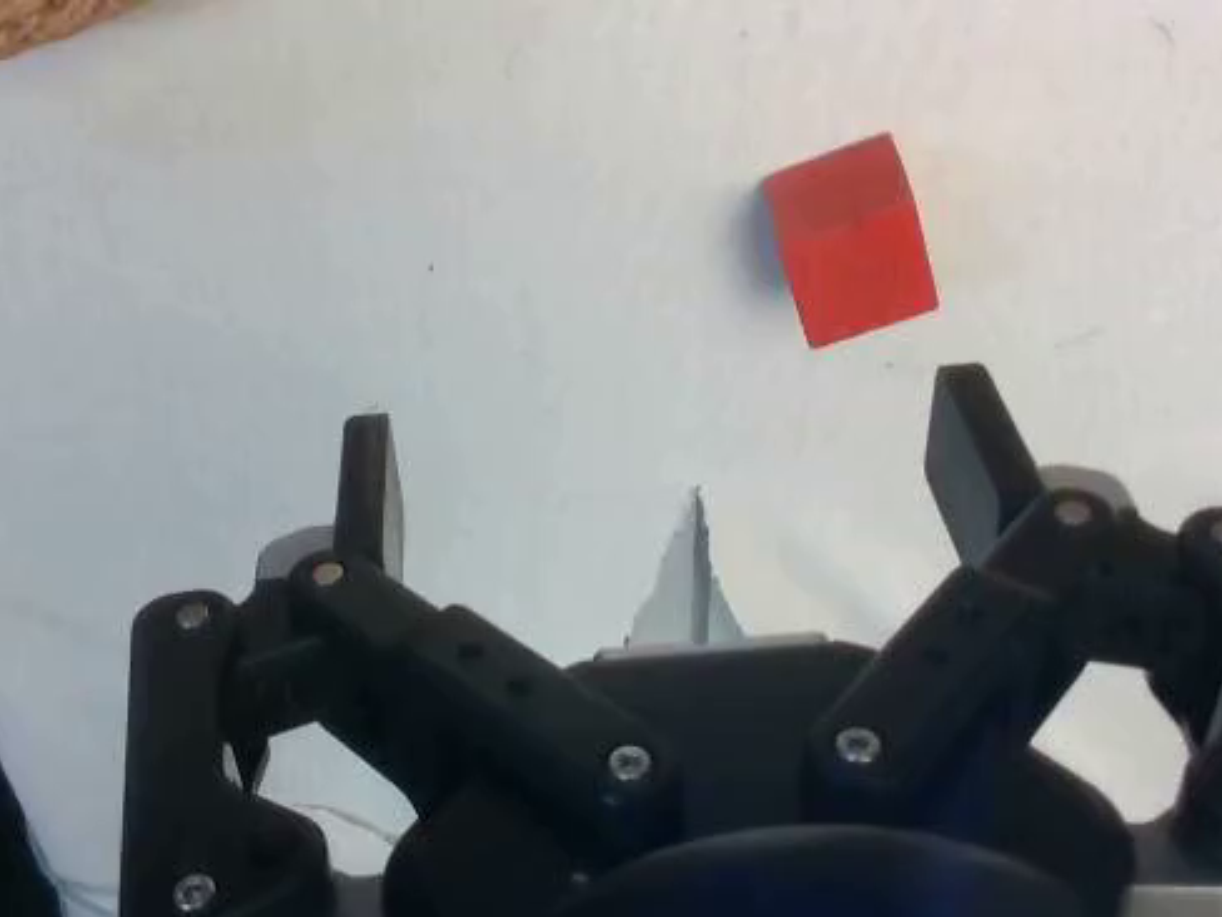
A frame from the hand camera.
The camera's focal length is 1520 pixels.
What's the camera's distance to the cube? 542 millimeters.
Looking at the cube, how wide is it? 49 millimeters.
